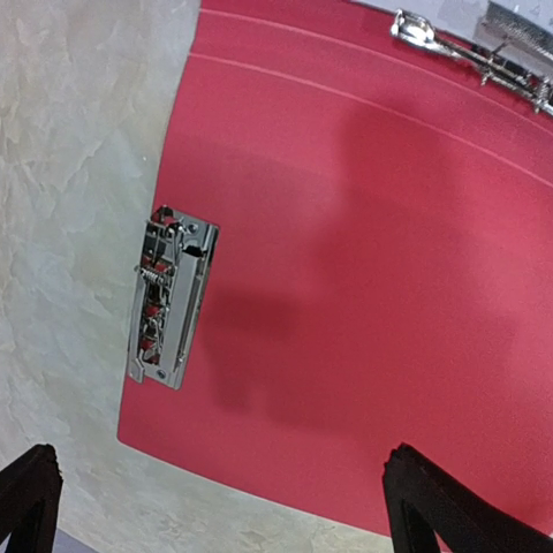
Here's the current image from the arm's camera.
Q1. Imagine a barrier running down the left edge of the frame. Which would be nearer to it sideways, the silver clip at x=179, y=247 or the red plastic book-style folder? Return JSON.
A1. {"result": "the silver clip"}

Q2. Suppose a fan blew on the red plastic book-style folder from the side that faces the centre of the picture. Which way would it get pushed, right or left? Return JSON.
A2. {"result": "right"}

